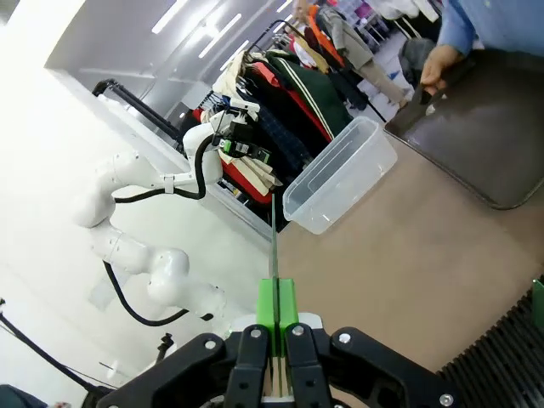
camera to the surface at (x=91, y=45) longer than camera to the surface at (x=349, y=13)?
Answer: nope
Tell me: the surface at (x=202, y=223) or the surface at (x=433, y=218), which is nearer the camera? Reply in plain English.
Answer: Weighing the surface at (x=202, y=223) against the surface at (x=433, y=218) for camera distance, the nearer is the surface at (x=433, y=218).
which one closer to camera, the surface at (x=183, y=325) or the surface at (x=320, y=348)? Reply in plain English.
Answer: Of the surface at (x=183, y=325) and the surface at (x=320, y=348), the lower depth value goes to the surface at (x=320, y=348).
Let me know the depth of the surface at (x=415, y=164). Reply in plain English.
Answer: The scene depth at the surface at (x=415, y=164) is 0.64 m.
